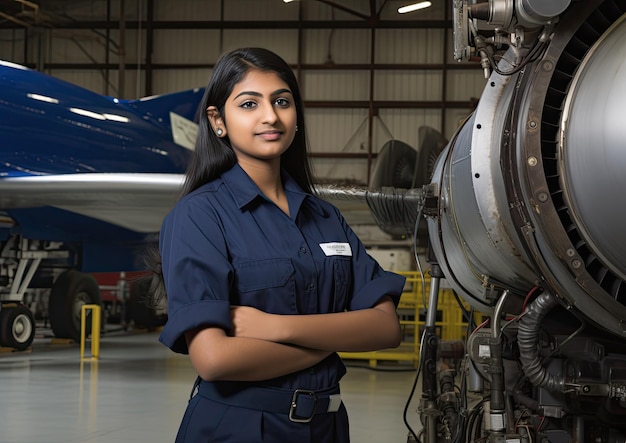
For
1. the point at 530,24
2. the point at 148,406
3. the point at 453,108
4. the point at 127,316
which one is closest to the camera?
the point at 530,24

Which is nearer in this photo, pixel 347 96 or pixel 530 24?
pixel 530 24

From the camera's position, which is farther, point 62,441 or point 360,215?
point 360,215

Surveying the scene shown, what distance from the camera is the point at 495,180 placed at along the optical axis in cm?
283

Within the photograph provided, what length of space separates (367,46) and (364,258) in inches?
805

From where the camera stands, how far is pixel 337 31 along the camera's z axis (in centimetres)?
2198

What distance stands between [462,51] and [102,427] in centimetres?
428

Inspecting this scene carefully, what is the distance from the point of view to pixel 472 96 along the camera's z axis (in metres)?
21.5

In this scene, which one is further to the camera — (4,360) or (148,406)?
(4,360)

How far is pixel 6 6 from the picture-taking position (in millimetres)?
20938

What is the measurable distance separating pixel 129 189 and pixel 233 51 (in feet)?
26.3

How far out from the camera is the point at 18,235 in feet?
37.1

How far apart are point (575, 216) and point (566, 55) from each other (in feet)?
1.61

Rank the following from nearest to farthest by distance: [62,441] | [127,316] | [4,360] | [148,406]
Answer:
1. [62,441]
2. [148,406]
3. [4,360]
4. [127,316]

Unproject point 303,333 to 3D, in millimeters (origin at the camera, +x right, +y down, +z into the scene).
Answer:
(-20, 230, 1768)

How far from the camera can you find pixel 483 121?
115 inches

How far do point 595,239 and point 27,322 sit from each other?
9.75 m

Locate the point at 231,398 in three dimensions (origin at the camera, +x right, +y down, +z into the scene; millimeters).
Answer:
(-168, 366, 1775)

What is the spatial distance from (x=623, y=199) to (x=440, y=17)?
2023 centimetres

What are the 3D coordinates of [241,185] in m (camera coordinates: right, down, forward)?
(-0.16, -0.08, 1.91)

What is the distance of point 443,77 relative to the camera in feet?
70.8

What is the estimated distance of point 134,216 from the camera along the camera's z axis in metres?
11.3

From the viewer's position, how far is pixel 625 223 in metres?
2.31
